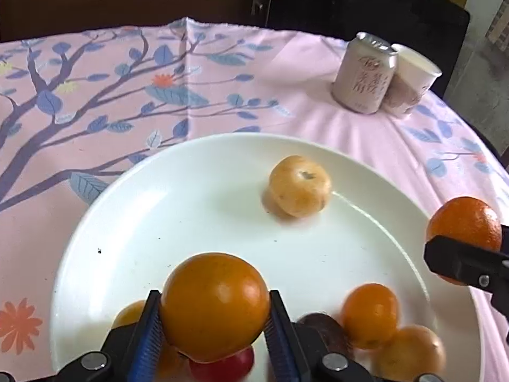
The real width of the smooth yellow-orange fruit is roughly 4cm.
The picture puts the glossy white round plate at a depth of 16cm.
